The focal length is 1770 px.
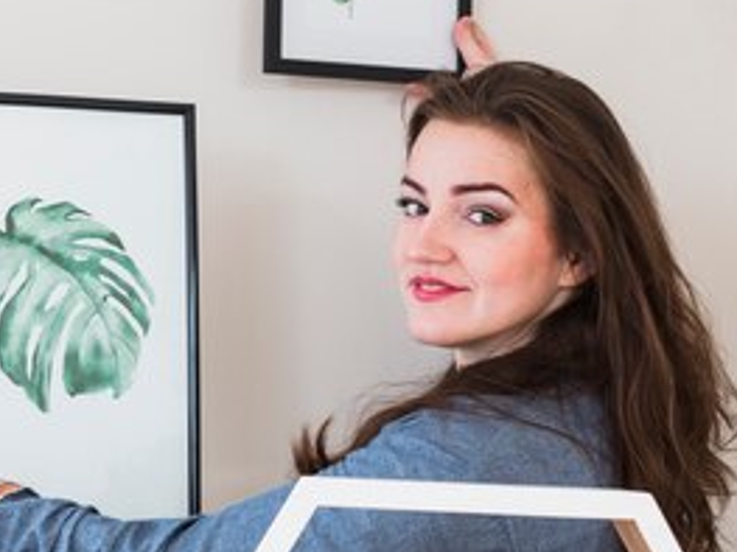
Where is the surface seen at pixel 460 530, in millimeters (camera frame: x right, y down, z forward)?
(63, 174, 1223)

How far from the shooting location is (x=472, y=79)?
1.46 meters

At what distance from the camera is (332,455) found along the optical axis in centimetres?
171

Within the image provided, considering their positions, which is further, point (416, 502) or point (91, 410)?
point (91, 410)

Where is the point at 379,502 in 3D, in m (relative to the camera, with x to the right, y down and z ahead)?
(0.01, 0.14, 1.11)

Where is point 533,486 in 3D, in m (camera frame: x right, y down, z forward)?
(0.11, 0.14, 1.23)

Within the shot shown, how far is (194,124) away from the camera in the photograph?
61.3 inches

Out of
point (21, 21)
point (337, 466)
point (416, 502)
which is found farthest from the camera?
point (21, 21)

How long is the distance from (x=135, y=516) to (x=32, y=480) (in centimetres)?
10

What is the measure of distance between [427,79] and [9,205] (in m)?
0.41

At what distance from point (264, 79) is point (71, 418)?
0.42m

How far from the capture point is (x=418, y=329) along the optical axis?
1424 millimetres

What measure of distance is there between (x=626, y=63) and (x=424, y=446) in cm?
73

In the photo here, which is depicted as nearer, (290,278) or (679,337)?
(679,337)

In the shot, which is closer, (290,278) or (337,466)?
(337,466)

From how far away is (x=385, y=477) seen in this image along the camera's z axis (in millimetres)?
1255

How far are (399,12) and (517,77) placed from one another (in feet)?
1.17

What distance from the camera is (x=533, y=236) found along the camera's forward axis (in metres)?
1.39

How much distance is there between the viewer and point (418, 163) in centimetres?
145

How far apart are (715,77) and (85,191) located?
0.74m

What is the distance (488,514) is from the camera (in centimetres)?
121

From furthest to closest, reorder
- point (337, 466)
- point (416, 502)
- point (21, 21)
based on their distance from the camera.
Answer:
1. point (21, 21)
2. point (337, 466)
3. point (416, 502)

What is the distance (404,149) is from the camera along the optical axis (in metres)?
1.78
